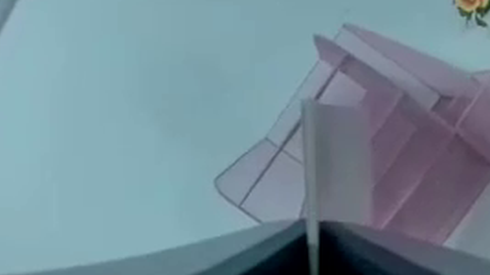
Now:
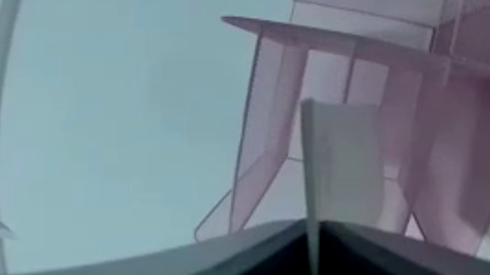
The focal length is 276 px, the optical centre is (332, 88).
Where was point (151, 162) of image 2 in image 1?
[155, 104]
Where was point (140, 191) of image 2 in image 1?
[132, 125]
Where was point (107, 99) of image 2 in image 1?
[137, 32]
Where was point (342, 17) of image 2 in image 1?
[375, 56]
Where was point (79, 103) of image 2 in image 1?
[108, 23]
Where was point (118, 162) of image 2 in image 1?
[123, 91]
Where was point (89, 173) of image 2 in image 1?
[88, 89]
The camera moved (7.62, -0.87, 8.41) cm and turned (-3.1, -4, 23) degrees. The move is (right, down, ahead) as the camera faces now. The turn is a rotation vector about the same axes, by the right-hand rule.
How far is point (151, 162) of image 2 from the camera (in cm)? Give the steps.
Same point in image 1: (155, 104)
Lens distortion: too large to triangulate
Depth by eye ~ 59.7 cm
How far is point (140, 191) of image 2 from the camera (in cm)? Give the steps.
Same point in image 1: (132, 125)
Lens distortion: too large to triangulate
Depth by eye ~ 59.5 cm
